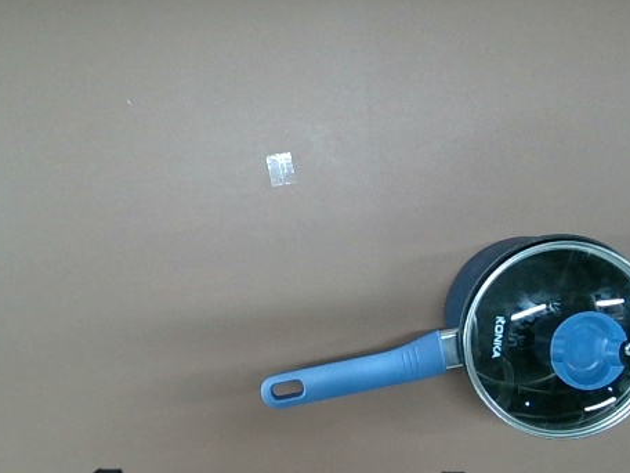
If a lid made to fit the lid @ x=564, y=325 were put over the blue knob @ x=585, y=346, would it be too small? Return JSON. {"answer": "no"}
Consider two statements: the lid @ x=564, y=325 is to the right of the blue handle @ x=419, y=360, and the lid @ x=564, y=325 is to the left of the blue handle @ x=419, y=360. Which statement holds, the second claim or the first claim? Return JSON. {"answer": "the first claim"}
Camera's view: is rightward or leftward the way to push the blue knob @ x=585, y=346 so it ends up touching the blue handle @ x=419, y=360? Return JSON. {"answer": "leftward"}
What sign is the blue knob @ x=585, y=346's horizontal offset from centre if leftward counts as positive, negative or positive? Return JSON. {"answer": "negative"}
